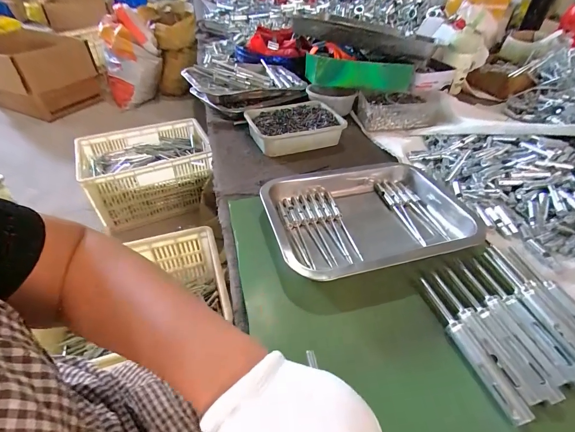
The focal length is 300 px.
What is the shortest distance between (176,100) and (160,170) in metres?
1.253

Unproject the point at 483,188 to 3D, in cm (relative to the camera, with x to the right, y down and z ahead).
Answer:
(29.8, -4.1, 46.0)

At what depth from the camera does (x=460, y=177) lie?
0.490 metres

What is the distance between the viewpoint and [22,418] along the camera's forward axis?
15.0 centimetres

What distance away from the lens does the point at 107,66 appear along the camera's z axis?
1838 millimetres

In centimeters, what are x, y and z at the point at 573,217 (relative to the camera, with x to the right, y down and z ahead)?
(38.6, 0.2, 41.0)

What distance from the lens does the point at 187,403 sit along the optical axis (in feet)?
1.232

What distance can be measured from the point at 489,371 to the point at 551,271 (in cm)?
18.3

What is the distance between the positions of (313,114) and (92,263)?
469 millimetres

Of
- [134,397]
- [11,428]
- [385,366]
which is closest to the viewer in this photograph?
[11,428]

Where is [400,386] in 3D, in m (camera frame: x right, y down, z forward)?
(0.111, 0.167, 0.298)

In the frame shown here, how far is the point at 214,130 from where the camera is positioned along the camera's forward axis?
0.621 metres

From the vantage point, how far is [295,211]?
0.422 m

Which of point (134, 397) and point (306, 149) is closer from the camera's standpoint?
point (134, 397)

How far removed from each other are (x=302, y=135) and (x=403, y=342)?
36.6 cm

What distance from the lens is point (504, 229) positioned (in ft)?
1.349

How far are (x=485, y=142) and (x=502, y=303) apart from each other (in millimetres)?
315

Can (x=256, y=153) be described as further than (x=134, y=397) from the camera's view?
Yes

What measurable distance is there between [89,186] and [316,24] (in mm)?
865

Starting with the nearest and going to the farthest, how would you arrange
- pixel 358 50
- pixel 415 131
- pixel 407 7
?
pixel 415 131, pixel 358 50, pixel 407 7

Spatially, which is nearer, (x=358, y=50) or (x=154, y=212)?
(x=358, y=50)

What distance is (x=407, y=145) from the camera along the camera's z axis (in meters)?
0.575

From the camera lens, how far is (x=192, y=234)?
0.840 metres
